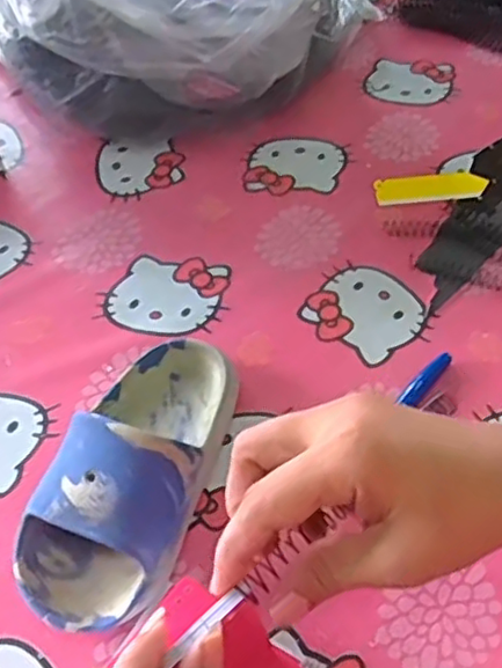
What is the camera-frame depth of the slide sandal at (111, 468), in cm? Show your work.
Opposite edges: (180, 338), (63, 630)
Real span across the view ≈ 17.7 cm
Span in the image = √((180 − 63)² + (630 − 338)²) = 315 px
Focal length ≈ 720 px
Distance from the camera = focal length × real span / span in the image = 720 × 17.7 / 315 = 40.5 cm
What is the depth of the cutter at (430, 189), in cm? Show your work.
Opposite edges: (373, 192), (488, 182)
Real span across the view ≈ 9.3 cm
Span in the image = √((488 − 373)² + (192 − 182)²) = 115 px
Distance from the camera = focal length × real span / span in the image = 720 × 9.3 / 115 = 58.2 cm
